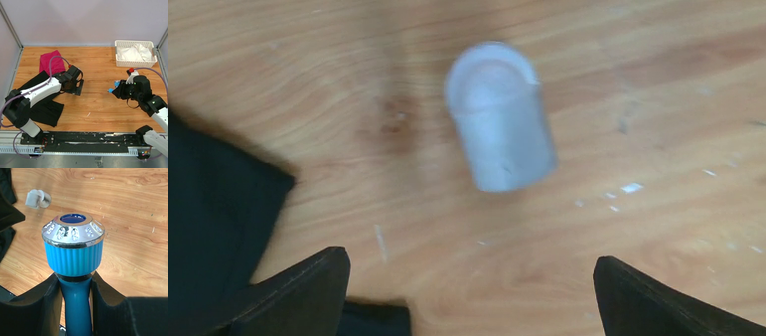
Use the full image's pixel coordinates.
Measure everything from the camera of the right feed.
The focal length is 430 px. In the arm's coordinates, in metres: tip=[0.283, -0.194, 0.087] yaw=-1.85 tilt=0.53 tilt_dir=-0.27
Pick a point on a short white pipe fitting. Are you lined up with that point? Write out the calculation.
Short white pipe fitting: pixel (499, 117)
Where the gripper would land: (472, 199)
Offset right in the image ≈ 0.009 m
Offset up in the image ≈ 0.048 m
Image right, in the arm's axes = (cos(yaw), sin(yaw)) = (cos(-1.85), sin(-1.85)) = (-0.276, -0.961)
Image up, in the arm's axes = (-sin(yaw), cos(yaw)) = (0.961, -0.276)
Move = offset right × image right + offset up × image up = 0.009 × (-0.276, -0.961) + 0.048 × (0.961, -0.276) = (0.044, -0.022) m
Goal = tip + move = (0.283, -0.194) + (0.044, -0.022) = (0.327, -0.216) m
Distance to move = √(0.044² + (-0.022)²) = 0.049 m
Lined up (within 0.02 m)? 0.049 ≥ 0.02, so no
